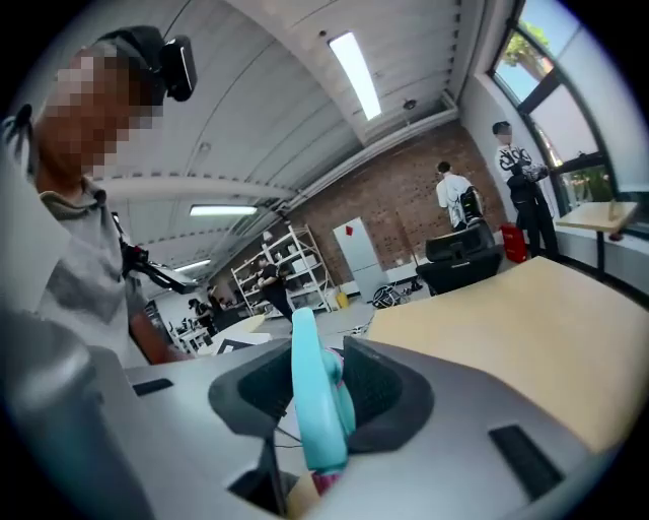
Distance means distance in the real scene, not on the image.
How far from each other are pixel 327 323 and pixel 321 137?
3.173 m

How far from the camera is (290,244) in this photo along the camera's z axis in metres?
3.792

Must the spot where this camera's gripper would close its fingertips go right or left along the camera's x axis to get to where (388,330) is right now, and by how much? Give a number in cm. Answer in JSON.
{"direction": "right", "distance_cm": 30.9}

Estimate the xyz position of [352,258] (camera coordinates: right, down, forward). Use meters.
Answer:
(0.524, -0.098, 2.665)

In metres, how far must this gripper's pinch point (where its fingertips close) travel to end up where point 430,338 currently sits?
0.583

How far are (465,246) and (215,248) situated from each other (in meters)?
5.404

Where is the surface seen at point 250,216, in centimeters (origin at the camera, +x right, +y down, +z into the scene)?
(-171.8, -113.6, 342.1)

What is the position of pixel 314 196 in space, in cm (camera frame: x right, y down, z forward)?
(-17.4, -153.1, 331.7)

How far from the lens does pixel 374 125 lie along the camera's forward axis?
80.42 inches

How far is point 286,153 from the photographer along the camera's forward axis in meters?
2.080

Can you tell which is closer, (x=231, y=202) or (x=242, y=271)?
(x=231, y=202)

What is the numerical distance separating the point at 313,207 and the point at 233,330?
9.431 feet

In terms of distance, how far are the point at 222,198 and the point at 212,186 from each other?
67.8 centimetres

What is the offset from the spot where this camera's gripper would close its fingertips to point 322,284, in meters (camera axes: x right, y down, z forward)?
(0.017, 0.441, 3.521)

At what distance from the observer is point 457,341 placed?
38.1 cm

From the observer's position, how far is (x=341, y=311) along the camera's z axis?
301.3 centimetres

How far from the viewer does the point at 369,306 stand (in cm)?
267.9

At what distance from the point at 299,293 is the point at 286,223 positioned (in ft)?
5.289

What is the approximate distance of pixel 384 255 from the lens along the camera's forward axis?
300.2cm

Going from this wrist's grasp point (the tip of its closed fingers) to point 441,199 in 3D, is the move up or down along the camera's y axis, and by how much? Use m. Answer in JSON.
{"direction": "up", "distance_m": 0.846}

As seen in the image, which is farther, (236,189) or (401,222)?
(401,222)

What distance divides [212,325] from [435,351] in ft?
14.152

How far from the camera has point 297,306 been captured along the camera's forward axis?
4.205 metres

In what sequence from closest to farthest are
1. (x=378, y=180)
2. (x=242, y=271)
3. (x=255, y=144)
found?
(x=255, y=144) → (x=378, y=180) → (x=242, y=271)

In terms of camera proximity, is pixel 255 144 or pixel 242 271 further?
pixel 242 271

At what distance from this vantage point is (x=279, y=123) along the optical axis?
1.454 metres

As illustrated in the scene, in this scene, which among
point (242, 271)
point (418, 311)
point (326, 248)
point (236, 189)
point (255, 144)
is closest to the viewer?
point (418, 311)
